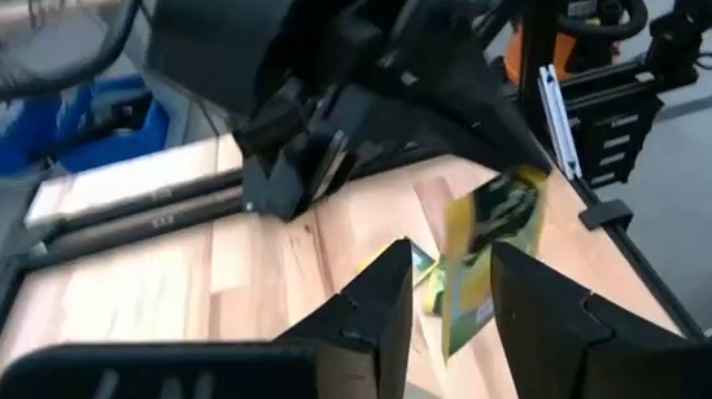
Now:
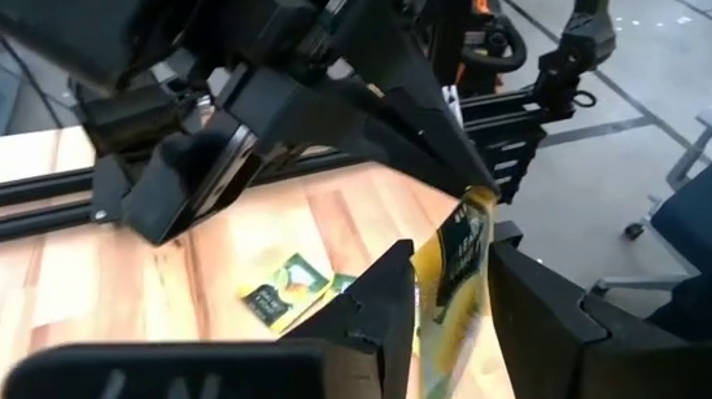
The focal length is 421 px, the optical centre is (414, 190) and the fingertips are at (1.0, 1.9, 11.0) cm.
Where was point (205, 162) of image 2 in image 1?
[315, 158]
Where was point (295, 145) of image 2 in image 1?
[379, 142]
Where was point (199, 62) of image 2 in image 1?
[305, 85]
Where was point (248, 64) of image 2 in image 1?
[337, 83]
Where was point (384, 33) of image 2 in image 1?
[438, 46]
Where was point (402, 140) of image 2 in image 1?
[464, 133]
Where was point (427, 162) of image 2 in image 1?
[486, 149]
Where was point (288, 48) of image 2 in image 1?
[365, 68]
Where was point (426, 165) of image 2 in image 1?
[482, 155]
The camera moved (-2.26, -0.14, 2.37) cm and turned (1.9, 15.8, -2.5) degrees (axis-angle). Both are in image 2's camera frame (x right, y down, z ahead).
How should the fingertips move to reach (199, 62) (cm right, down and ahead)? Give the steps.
Match in image 1: (305, 85)
Lens distortion: small, but there's too little parallax to triangulate reliably
Estimated depth ≈ 12.7 cm
Right of the camera = (x - centre x) * depth / focal length = (199 - 414) * 12.7 / 421 = -6.5 cm
Down from the camera = (y - centre y) * depth / focal length = (62 - 190) * 12.7 / 421 = -3.9 cm
Offset = (right, down, depth) - fingertips = (-6.5, -3.9, 12.7) - (1.0, 1.9, 11.0) = (-7.5, -5.8, 1.7) cm
Would closing now pinch that exact spot? no
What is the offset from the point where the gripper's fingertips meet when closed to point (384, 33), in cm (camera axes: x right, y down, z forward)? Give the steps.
Match in image 1: (438, 46)
Lens distortion: small
Without the rotation = (438, 46) rotated by (-1.9, -15.8, 2.5) degrees = (327, 57)
Shift in x = 327 - 384 = -57 px
Pixels from centre = 327 - 414 = -87 px
Depth = (focal length * move right - pixels from centre * move ahead) / shift = (421 * (-2.26) - (-87) * 2.37) / (-57) = (-951.46 - (-206.19)) / (-57) = -745.27 / (-57) = 13.1 cm
Right of the camera = (x - centre x) * depth / focal length = (384 - 414) * 13.1 / 421 = -0.9 cm
Down from the camera = (y - centre y) * depth / focal length = (33 - 190) * 13.1 / 421 = -4.9 cm
Offset = (right, down, depth) - fingertips = (-0.9, -4.9, 13.1) - (1.0, 1.9, 11.0) = (-1.9, -6.8, 2.1) cm
Would closing now pinch that exact spot? no
